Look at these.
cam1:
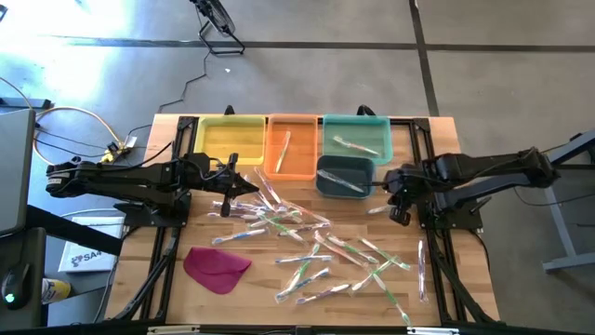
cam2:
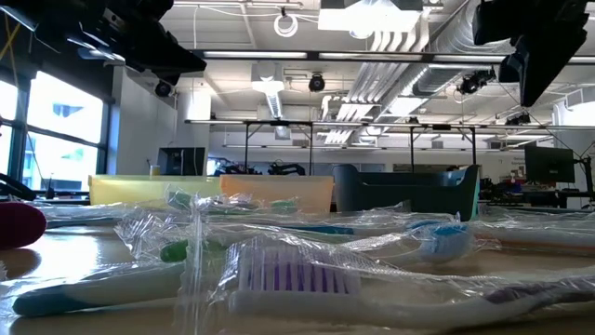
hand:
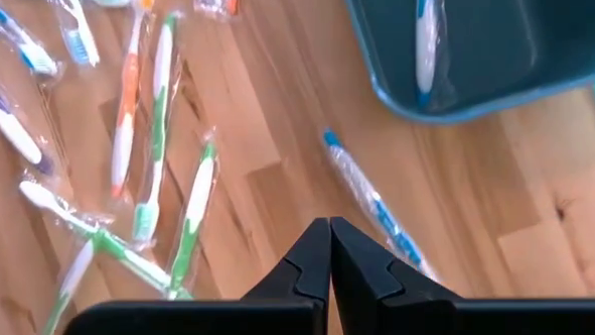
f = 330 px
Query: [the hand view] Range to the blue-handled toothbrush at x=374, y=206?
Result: 23.5 cm
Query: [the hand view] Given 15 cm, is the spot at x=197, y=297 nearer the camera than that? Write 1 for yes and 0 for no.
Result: 0
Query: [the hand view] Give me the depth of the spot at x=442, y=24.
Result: 22.1 cm
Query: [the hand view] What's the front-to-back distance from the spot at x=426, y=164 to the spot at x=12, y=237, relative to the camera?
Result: 5.3 cm
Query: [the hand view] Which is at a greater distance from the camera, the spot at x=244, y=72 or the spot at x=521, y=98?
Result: the spot at x=244, y=72
